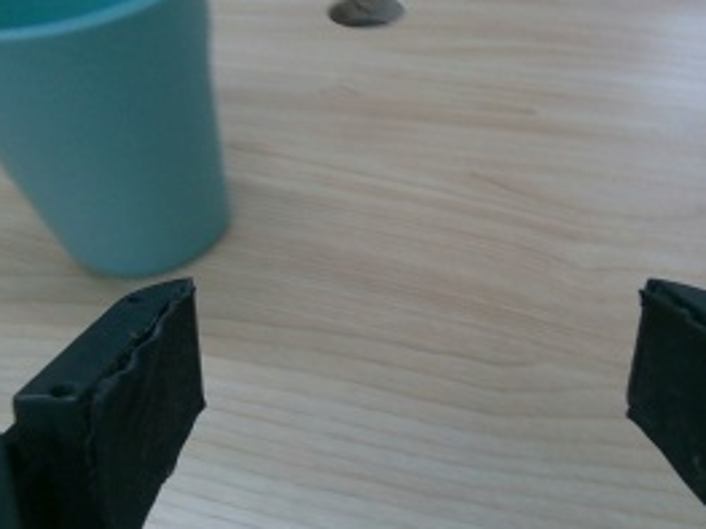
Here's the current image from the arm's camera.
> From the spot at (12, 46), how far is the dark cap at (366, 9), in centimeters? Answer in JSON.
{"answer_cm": 27.2}
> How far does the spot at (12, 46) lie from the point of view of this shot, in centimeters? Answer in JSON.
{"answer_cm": 15.1}
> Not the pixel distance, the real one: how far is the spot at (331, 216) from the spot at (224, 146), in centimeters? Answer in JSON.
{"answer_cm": 7.6}
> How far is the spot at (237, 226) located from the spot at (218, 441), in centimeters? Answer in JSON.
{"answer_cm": 9.6}
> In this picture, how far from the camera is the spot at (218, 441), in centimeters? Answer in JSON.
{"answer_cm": 17.8}
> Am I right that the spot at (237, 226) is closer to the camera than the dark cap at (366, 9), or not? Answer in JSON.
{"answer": true}
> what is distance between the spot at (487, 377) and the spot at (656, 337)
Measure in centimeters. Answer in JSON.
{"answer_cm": 10.4}
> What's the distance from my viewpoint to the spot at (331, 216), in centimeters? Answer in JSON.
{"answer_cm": 24.5}
